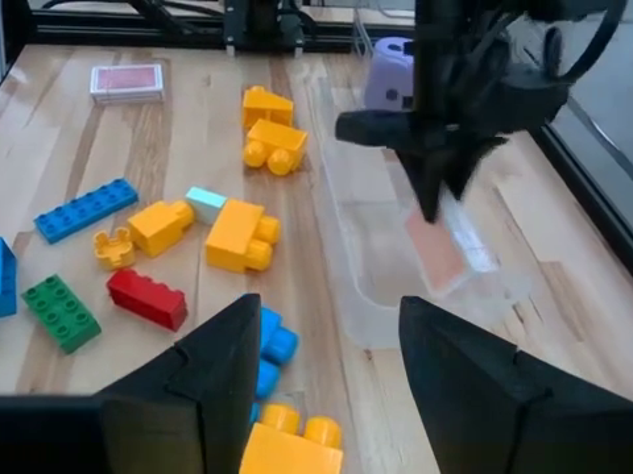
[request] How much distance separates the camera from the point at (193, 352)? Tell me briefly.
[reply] Looks like 7.2 centimeters.
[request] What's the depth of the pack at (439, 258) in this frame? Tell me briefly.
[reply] 37.9 centimeters or so.
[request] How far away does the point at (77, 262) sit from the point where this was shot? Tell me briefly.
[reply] Roughly 38.8 centimeters.
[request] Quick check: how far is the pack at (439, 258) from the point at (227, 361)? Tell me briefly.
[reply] 33.1 centimeters
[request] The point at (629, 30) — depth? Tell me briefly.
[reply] 327.8 centimeters.
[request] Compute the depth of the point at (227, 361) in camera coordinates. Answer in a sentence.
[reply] The camera is 7.1 centimeters from the point at (227, 361).
